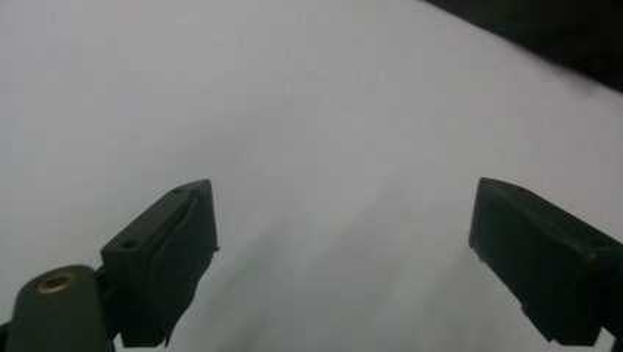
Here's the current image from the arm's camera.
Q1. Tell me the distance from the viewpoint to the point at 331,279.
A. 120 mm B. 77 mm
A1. A

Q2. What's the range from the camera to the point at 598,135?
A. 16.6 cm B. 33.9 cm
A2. A

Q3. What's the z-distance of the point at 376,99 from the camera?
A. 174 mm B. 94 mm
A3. A

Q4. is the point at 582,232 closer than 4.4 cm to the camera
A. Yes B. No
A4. B

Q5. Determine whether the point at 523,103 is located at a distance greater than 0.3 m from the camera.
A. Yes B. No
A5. B

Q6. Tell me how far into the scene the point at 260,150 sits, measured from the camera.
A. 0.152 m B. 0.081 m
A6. A

